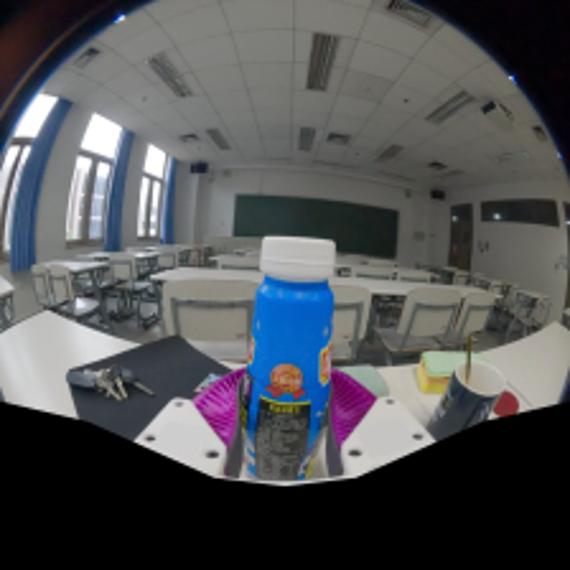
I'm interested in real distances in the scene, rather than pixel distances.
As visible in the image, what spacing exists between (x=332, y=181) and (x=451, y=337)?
6065 millimetres

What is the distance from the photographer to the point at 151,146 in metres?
3.658

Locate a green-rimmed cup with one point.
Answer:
(459, 403)

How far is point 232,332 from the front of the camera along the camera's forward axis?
3.028 feet

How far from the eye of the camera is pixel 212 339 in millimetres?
914

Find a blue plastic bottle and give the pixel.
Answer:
[291,344]

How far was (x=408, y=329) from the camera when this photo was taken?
1116 millimetres

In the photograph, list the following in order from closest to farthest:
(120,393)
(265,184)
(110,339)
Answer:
1. (120,393)
2. (110,339)
3. (265,184)

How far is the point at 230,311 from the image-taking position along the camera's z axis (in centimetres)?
89.1

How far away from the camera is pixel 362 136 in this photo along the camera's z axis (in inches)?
138.63

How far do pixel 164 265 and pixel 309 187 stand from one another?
4.956 m

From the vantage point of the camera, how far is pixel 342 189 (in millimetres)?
6286

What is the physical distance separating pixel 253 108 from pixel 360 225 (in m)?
4.826

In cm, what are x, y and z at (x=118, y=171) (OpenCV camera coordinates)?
(-292.8, -196.9, 264.2)

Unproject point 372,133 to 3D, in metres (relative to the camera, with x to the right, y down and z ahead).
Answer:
(1.698, -2.925, 3.337)

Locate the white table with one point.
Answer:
(52, 357)

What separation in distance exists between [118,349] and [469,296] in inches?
70.85

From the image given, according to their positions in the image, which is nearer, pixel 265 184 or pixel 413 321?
pixel 413 321

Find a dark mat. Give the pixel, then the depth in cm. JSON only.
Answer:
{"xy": [166, 372], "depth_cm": 28.8}

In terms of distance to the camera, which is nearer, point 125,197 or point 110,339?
point 110,339

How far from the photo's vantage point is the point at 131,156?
299.7 cm
